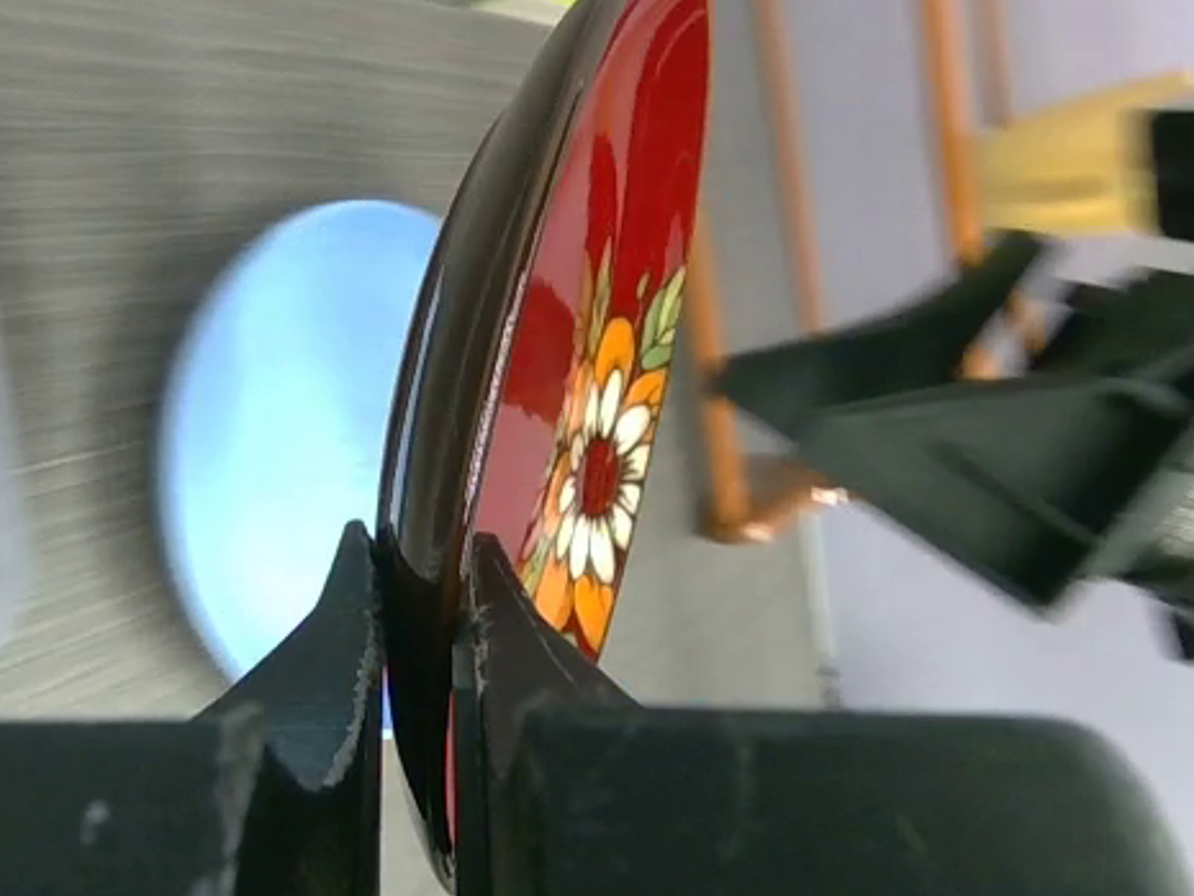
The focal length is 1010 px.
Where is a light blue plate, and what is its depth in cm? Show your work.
Position in the image: (291, 347)
Edges: (224, 672), (324, 205)
Apparent size = √((324 - 224)² + (672 - 205)²) = 478 px
Physical size ≈ 16.2 cm
Distance = focal length × physical size / apparent size = 1010 × 16.2 / 478 = 34.2 cm
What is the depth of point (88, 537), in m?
0.31
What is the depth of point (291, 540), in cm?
36.2
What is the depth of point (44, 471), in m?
0.30
